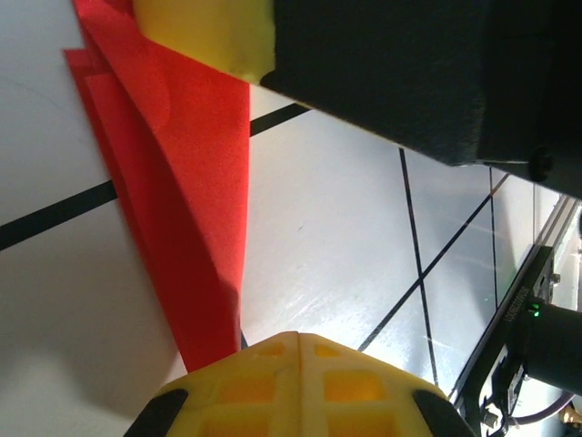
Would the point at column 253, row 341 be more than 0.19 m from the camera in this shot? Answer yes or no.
no
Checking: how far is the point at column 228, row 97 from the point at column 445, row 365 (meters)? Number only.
0.204
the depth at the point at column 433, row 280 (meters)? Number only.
0.189
